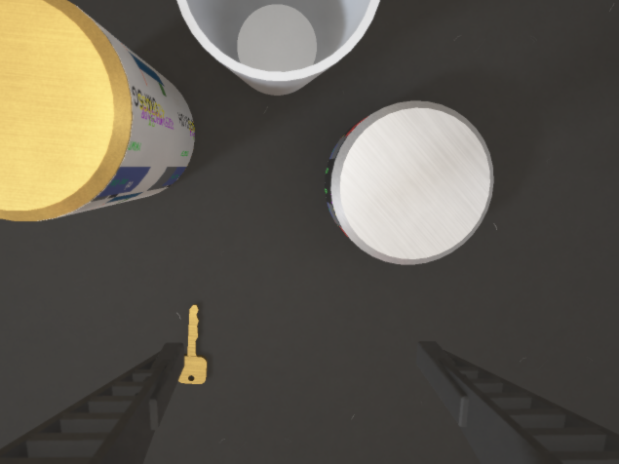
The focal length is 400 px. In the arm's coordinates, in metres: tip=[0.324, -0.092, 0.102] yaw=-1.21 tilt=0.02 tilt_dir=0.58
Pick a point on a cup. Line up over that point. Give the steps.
Cup: pixel (278, 34)
Going straight down, the gripper lands at: (290, 275)
Error right in the picture ≈ -0.008 m
Error up in the picture ≈ 0.139 m
Picture right, in the arm's axes = (cos(yaw), sin(yaw)) = (cos(-1.21), sin(-1.21)) = (0.353, -0.936)
Picture up, in the arm's axes = (-sin(yaw), cos(yaw)) = (0.936, 0.353)
Move = error right * picture right + error up * picture up = -0.008 * (0.353, -0.936) + 0.139 * (0.936, 0.353) = (0.127, 0.057) m
New position = tip + move = (0.324, -0.092) + (0.127, 0.057) = (0.451, -0.035) m
Distance to move = sqrt(0.127^2 + 0.057^2) = 0.139 m
Lined up before moving (within 0.02 m)? 0.139 >= 0.02, so no
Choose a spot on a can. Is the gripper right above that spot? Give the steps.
Can: pixel (409, 182)
Going straight down, the gripper lands at: (290, 275)
Error right in the picture ≈ 0.060 m
Error up in the picture ≈ 0.059 m
Picture right, in the arm's axes = (cos(yaw), sin(yaw)) = (cos(-1.21), sin(-1.21)) = (0.353, -0.936)
Picture up, in the arm's axes = (-sin(yaw), cos(yaw)) = (0.936, 0.353)
Move = error right * picture right + error up * picture up = 0.060 * (0.353, -0.936) + 0.059 * (0.936, 0.353) = (0.076, -0.035) m
New position = tip + move = (0.324, -0.092) + (0.076, -0.035) = (0.400, -0.127) m
Distance to move = sqrt(0.076^2 + (-0.035)^2) = 0.084 m
Lined up (within 0.02 m)? 0.084 >= 0.02, so no
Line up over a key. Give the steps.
Key: pixel (191, 357)
Going straight down, the gripper lands at: (290, 275)
Error right in the picture ≈ -0.062 m
Error up in the picture ≈ -0.052 m
Picture right, in the arm's axes = (cos(yaw), sin(yaw)) = (cos(-1.21), sin(-1.21)) = (0.353, -0.936)
Picture up, in the arm's axes = (-sin(yaw), cos(yaw)) = (0.936, 0.353)
Move = error right * picture right + error up * picture up = -0.062 * (0.353, -0.936) + (-0.052) * (0.936, 0.353) = (-0.071, 0.040) m
New position = tip + move = (0.324, -0.092) + (-0.071, 0.040) = (0.253, -0.052) m
Distance to move = sqrt((-0.071)^2 + 0.040^2) = 0.081 m
Lined up before moving (within 0.02 m)? 0.081 >= 0.02, so no
